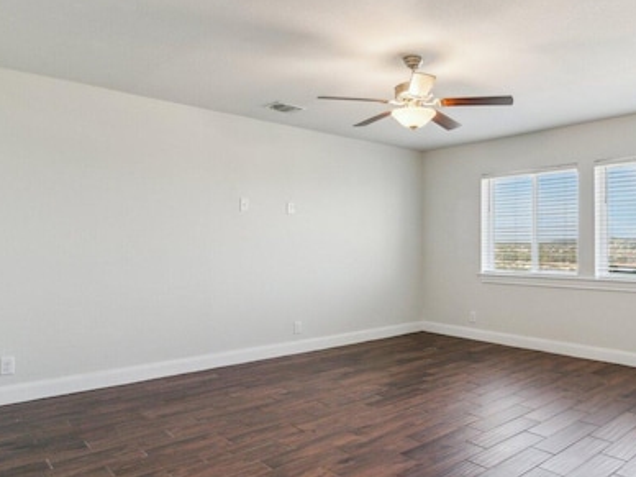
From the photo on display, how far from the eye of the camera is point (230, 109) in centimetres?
506

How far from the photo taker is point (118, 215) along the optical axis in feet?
15.3

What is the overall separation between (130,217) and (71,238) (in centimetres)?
48

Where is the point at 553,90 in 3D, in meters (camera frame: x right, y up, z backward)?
(1.98, 1.25, -3.96)

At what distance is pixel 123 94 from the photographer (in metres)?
4.68

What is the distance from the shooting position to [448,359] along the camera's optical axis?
5.08m

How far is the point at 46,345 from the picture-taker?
14.2ft

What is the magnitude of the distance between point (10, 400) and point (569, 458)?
402cm

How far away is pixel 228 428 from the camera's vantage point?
135 inches

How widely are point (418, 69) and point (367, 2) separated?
1.08 m

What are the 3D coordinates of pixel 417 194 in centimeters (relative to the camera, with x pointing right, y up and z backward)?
(141, 62, -683)

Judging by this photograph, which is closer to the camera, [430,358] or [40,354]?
[40,354]

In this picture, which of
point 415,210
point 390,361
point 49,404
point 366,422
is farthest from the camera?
point 415,210

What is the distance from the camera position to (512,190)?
5821mm

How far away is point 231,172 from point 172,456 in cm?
296

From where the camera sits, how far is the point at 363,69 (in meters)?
3.75

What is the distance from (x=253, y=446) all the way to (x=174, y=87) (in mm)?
2986

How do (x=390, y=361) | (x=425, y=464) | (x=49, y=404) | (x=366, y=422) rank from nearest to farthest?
(x=425, y=464) → (x=366, y=422) → (x=49, y=404) → (x=390, y=361)

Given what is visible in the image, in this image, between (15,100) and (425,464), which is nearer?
(425,464)

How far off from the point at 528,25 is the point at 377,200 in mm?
3685

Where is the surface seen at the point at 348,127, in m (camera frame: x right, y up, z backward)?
(0.36, 1.23, -5.56)

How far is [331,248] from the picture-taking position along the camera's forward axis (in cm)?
597

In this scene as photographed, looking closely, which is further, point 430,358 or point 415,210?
point 415,210
